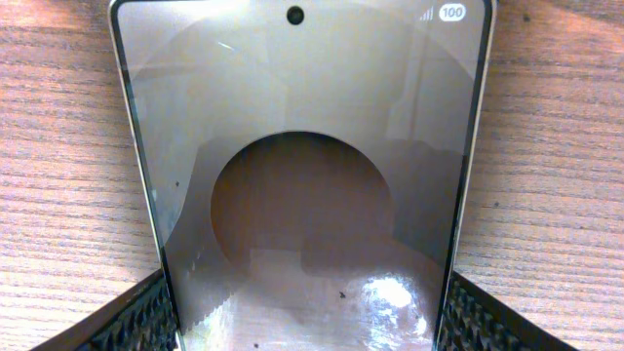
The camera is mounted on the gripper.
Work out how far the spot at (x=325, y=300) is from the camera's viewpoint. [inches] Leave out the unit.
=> 3.7
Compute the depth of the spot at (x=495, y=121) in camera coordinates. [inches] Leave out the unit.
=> 3.1
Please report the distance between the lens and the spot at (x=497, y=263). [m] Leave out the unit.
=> 0.094
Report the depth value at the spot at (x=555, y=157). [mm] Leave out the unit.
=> 82
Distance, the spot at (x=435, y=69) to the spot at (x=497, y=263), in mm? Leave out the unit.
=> 61
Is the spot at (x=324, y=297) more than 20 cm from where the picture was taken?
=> No.
